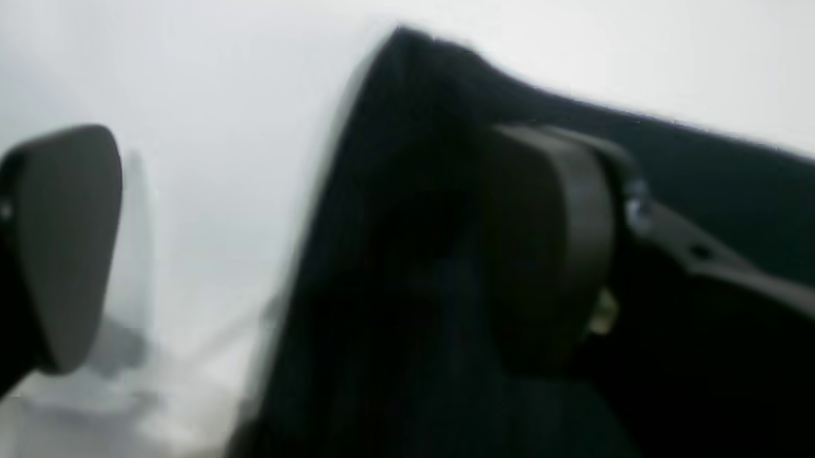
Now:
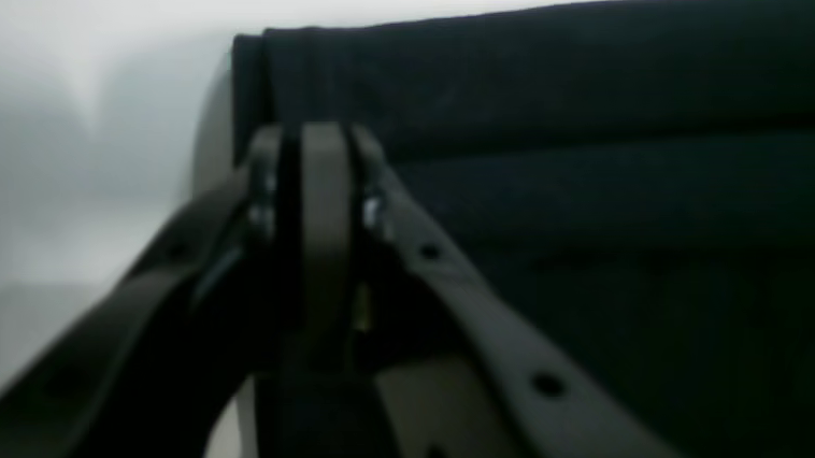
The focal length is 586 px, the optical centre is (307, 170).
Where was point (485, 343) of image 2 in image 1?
on the gripper
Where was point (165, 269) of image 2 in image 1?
on the gripper
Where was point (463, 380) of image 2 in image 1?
on the gripper
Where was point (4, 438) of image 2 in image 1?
on the gripper
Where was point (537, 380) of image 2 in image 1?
on the gripper
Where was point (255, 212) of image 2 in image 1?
on the gripper
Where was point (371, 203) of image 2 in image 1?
on the gripper
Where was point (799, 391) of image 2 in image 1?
out of view
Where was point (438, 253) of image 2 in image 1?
on the gripper
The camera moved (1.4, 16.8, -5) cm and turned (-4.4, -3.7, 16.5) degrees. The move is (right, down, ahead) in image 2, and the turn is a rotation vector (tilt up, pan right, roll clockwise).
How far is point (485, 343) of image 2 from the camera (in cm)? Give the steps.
In image 1: it moves with the camera, so can't triangulate
Estimated depth ≈ 6.7 cm
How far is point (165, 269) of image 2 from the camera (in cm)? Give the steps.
In image 1: it moves with the camera, so can't triangulate
Estimated depth ≈ 8.2 cm
